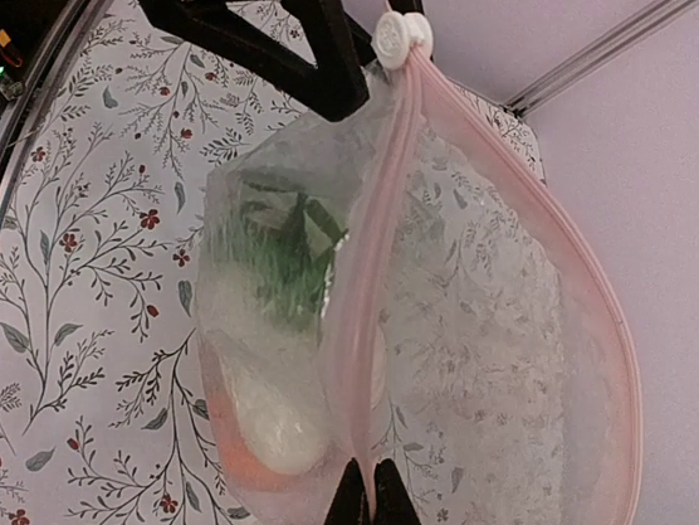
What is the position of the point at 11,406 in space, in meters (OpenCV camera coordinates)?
(-0.269, 0.114, 0.255)

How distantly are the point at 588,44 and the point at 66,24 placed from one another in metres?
0.763

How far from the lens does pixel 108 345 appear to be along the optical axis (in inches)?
12.20

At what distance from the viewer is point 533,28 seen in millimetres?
571

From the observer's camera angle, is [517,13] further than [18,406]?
Yes

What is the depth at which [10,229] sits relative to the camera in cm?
28.8

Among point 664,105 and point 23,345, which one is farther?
point 664,105

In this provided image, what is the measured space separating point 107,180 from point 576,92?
71.6 cm

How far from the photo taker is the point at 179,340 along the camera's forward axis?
341 millimetres

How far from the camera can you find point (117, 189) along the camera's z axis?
1.138ft

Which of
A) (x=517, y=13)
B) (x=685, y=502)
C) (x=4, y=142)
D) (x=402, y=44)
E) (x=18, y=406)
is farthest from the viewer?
(x=517, y=13)

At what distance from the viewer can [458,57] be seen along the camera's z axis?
2.143 ft

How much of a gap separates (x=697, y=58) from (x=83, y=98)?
0.780m

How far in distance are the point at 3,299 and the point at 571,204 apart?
0.742 meters

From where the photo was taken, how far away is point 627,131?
0.537 meters

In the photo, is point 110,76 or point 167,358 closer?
point 167,358

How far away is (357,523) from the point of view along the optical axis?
67mm

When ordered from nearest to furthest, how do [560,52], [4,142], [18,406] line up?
1. [18,406]
2. [4,142]
3. [560,52]

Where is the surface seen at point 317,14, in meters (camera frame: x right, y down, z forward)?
(-0.009, -0.066, 0.100)

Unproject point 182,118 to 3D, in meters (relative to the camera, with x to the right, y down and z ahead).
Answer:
(-0.170, -0.144, 0.396)

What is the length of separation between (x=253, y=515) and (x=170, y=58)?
1.512 ft

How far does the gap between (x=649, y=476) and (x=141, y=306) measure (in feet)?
2.016

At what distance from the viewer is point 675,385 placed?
0.415m
